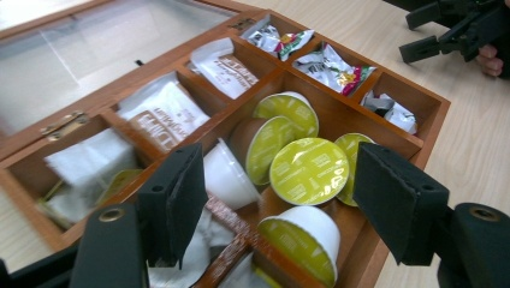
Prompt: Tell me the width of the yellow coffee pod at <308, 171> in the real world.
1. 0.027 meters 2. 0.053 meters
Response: 2.

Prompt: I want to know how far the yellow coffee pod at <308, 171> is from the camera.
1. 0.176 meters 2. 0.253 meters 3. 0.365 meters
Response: 1.

